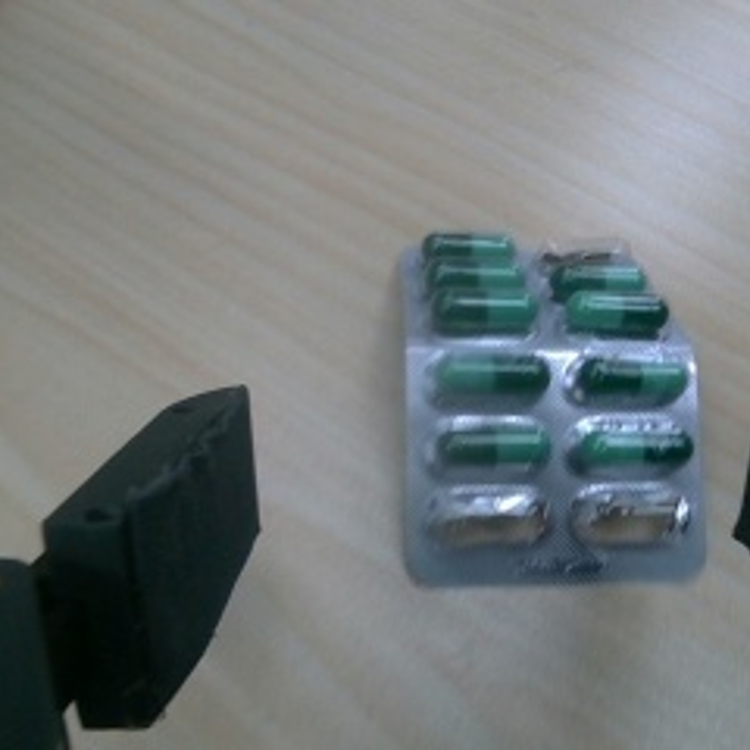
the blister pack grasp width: 5.8 centimetres
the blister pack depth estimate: 13.0 centimetres
